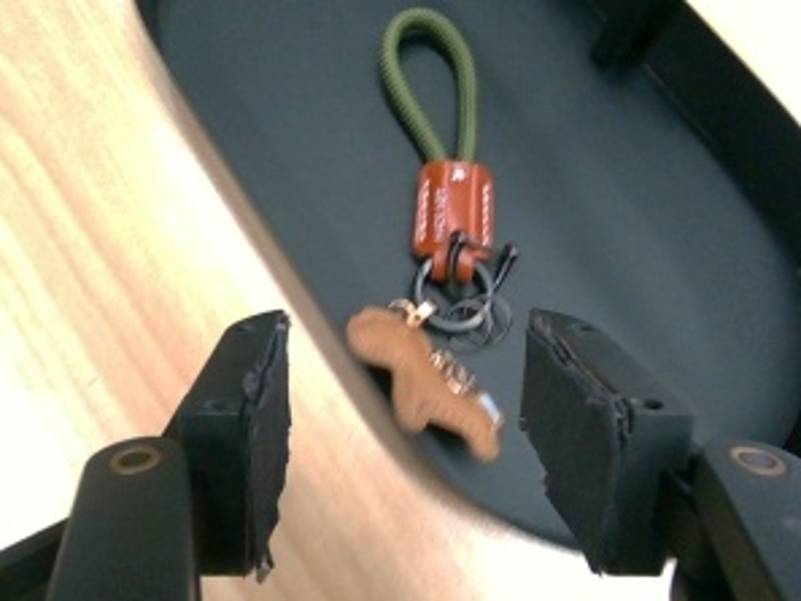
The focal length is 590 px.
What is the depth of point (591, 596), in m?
0.177
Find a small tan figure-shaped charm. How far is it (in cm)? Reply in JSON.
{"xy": [435, 397], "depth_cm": 17.9}
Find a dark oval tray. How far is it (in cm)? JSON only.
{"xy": [680, 219], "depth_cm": 20.2}
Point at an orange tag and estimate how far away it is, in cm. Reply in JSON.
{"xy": [457, 181], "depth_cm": 19.8}
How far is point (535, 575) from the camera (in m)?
0.178
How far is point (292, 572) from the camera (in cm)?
18.0
